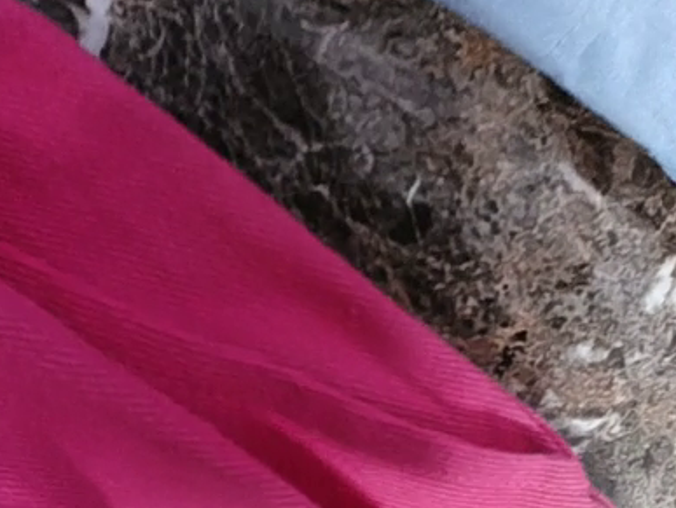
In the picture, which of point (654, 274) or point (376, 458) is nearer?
point (376, 458)

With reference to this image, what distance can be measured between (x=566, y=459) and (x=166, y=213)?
10.6 cm

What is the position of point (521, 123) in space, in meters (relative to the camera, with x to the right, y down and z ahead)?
(0.040, -0.028, 0.123)

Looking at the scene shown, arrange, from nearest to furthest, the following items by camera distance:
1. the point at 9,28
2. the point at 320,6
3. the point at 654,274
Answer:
1. the point at 9,28
2. the point at 320,6
3. the point at 654,274

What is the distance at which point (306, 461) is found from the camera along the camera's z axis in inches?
4.18

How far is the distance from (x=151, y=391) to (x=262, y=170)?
0.143 ft

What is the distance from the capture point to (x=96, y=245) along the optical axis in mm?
93

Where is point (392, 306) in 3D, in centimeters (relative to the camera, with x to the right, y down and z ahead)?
(1.0, 1.0, 11.1)

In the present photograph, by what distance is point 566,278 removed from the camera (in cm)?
13.3

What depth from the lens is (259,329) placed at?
0.340 ft

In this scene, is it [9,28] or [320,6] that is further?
[320,6]

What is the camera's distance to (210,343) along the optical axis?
10.1cm

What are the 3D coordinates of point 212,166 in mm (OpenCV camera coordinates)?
(-21, -15, 98)

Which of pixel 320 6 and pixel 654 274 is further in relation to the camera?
pixel 654 274

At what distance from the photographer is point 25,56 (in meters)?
0.086

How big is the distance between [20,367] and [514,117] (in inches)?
4.19

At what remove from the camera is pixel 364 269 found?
11.6cm

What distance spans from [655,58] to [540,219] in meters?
0.044

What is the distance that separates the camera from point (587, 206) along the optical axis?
0.132 meters

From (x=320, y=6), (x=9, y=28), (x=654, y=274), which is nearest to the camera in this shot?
(x=9, y=28)

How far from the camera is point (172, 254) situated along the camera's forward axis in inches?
3.83

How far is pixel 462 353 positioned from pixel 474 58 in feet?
0.203

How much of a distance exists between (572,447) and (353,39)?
0.113 metres
